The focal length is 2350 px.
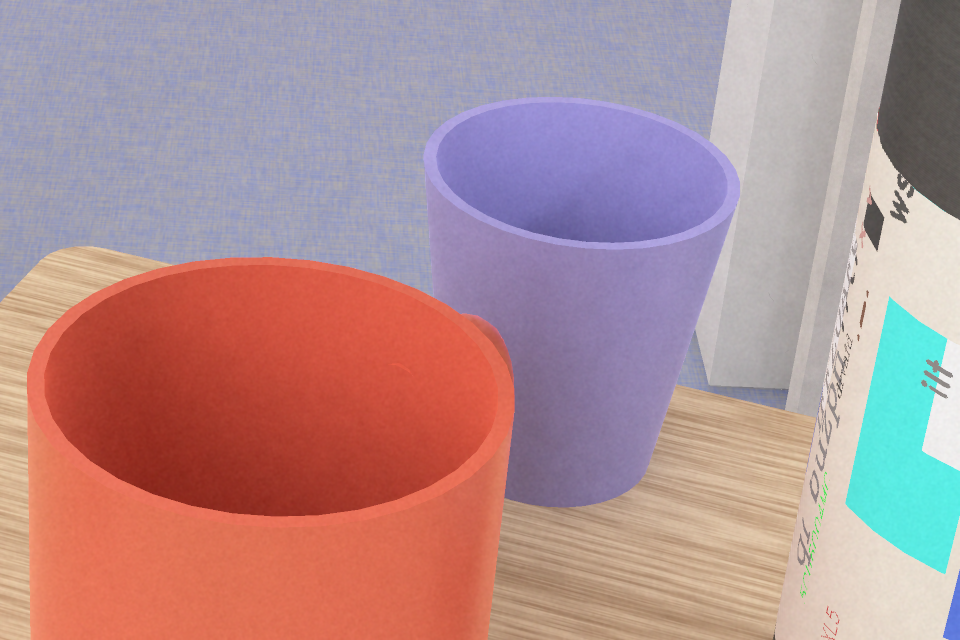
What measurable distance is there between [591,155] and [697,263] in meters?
0.06

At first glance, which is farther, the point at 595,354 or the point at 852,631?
the point at 595,354

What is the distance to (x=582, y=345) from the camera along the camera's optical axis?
0.54 meters

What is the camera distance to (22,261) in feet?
7.74

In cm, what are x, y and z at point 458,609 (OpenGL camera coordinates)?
(-0.4, -5.2, -41.8)

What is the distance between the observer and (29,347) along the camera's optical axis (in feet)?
2.00

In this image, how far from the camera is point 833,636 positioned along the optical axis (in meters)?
0.44

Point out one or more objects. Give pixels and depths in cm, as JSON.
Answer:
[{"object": "mug", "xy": [266, 437], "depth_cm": 47.7}]

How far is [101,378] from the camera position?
0.45 meters

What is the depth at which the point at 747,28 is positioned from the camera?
2.17 m

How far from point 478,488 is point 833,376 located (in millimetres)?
74

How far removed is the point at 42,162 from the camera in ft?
8.32

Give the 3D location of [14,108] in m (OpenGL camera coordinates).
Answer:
(-0.523, 0.238, -2.637)

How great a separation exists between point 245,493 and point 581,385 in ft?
0.32

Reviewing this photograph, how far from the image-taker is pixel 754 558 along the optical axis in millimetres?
562

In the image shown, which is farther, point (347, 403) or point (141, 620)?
point (347, 403)

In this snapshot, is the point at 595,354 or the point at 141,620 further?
the point at 595,354

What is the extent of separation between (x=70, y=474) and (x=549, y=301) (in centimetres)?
16.3
